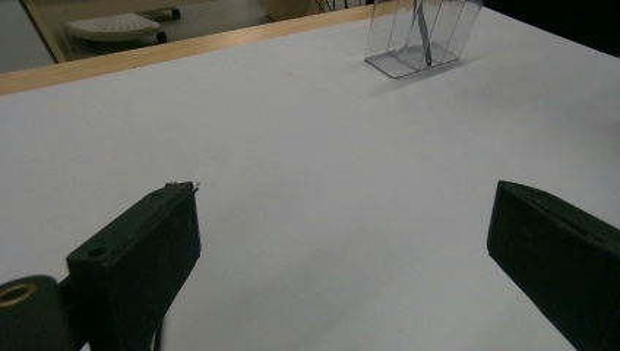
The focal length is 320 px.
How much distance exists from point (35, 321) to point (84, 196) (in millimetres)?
223

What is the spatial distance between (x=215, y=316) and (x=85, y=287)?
0.455 feet

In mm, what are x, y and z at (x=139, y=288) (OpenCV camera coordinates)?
(-35, 23, 64)

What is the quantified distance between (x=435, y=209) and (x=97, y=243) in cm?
23.0

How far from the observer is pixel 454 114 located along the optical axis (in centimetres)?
33.4

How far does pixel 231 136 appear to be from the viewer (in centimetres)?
29.1

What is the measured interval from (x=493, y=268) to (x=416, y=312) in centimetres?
6.8

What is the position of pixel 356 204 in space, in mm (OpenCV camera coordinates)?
(35, 22, 244)

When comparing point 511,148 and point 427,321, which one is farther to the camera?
point 511,148

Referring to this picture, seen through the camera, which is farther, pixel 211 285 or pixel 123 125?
pixel 123 125

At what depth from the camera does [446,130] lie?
0.315 meters

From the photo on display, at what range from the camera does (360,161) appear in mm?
277

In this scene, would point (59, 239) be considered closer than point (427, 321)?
No

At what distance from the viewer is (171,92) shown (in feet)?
1.094

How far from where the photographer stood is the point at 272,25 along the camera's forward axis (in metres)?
0.504

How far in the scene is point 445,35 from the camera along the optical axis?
37.8 cm

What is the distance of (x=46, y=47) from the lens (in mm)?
1118

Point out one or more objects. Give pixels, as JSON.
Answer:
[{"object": "clear plastic organizer", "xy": [421, 37]}]
